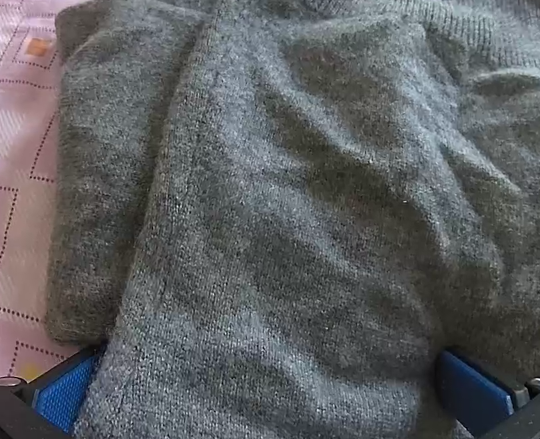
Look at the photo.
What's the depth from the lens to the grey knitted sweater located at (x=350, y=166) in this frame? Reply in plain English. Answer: The grey knitted sweater located at (x=350, y=166) sits 14.4 cm from the camera.
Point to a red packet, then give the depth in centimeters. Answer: This image doesn't seem to have a red packet in it.
